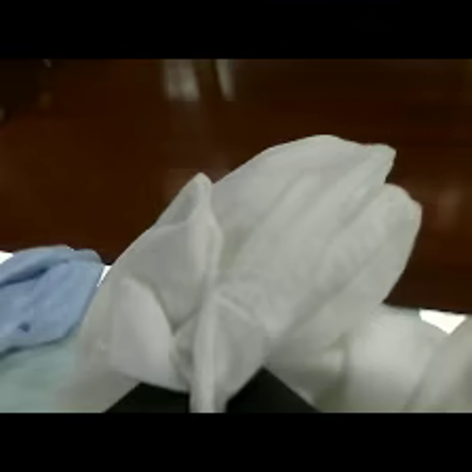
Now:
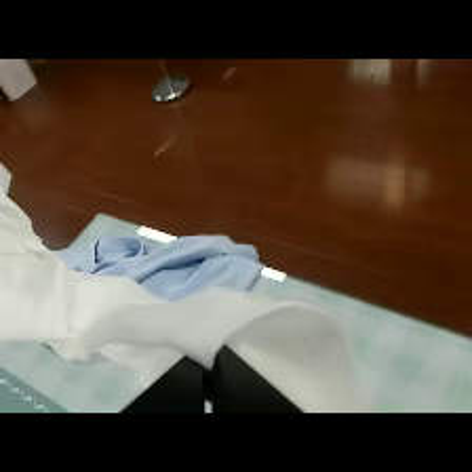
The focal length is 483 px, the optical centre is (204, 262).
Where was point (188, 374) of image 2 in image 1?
on the gripper
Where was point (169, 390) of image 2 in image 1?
on the gripper
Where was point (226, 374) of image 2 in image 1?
on the gripper
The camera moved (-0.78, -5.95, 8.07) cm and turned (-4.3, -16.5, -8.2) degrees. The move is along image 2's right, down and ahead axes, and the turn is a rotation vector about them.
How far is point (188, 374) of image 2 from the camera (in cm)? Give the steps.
In image 1: it moves with the camera, so can't triangulate
Estimated depth ≈ 16.0 cm
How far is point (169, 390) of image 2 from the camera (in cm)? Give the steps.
In image 1: it moves with the camera, so can't triangulate
Estimated depth ≈ 14.5 cm
